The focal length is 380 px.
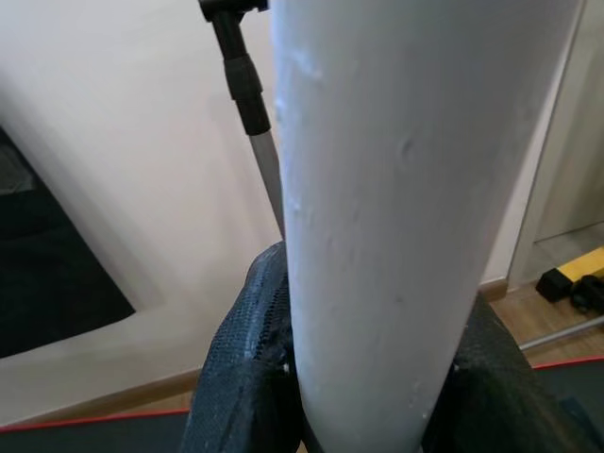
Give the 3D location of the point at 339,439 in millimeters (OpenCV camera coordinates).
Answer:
(6, 36, 62)

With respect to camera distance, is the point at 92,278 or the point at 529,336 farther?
the point at 529,336

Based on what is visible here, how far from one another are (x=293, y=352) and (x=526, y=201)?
84.2 centimetres

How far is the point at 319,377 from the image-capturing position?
60 millimetres

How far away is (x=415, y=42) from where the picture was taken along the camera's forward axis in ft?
0.145

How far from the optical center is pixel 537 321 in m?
0.883

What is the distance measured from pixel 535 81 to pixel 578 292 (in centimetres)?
106.5

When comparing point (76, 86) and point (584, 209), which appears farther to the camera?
point (584, 209)

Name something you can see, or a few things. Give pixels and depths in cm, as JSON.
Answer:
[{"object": "white broom handle", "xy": [396, 208], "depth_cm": 5.0}]

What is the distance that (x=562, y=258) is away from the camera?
3.105 ft

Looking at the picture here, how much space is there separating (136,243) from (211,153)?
18.2 centimetres

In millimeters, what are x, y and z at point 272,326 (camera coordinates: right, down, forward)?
(-5, 17, 64)

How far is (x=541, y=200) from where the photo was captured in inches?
30.35

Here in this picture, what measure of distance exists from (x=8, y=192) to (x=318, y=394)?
0.503 meters

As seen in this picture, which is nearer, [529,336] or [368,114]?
[368,114]

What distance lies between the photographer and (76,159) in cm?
46.1

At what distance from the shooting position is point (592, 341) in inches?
32.84

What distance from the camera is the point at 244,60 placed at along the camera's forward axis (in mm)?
272
